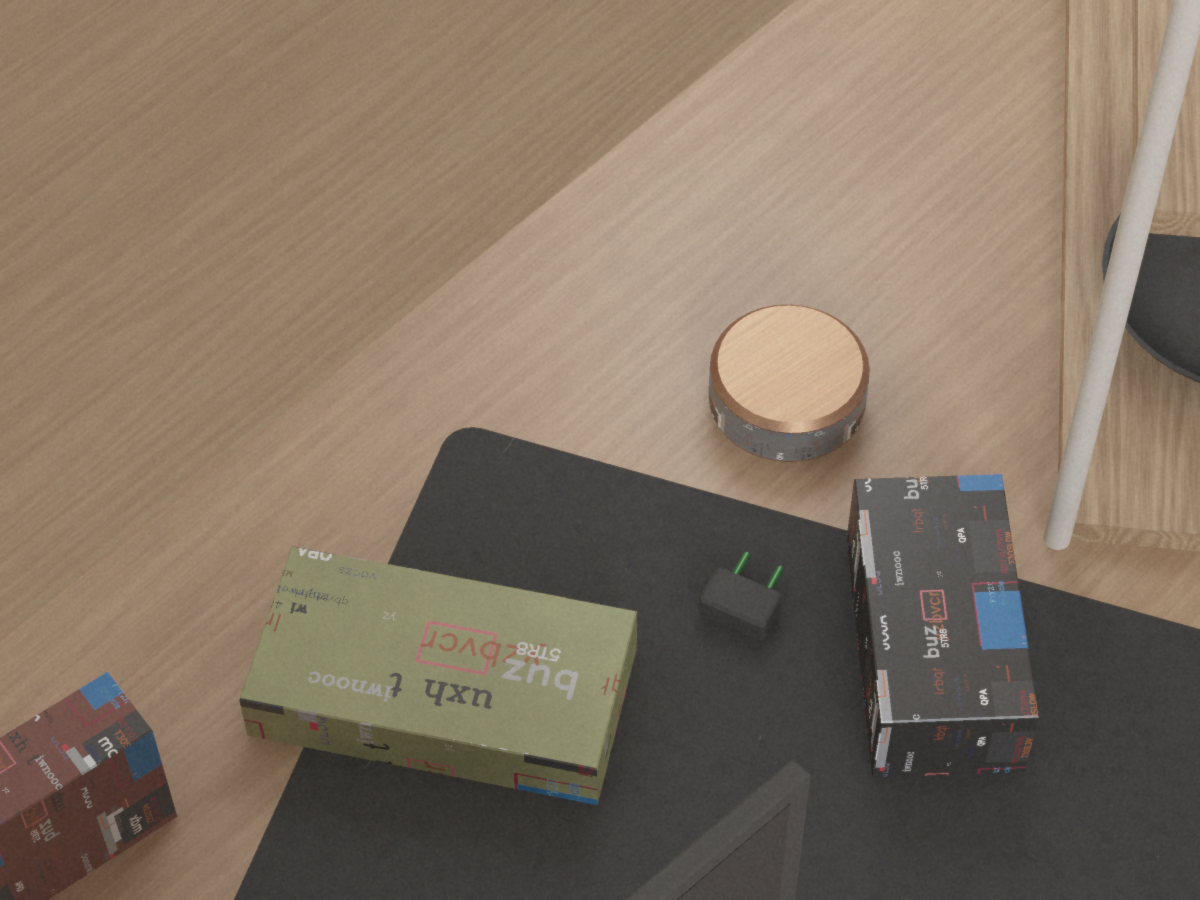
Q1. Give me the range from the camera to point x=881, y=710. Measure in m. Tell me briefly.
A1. 1.29 m from the camera.

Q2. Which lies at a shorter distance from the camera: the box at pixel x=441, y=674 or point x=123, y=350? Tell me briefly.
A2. Going with the box at pixel x=441, y=674.

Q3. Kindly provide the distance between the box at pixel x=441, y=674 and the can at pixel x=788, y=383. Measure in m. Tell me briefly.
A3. Just about 0.25 m.

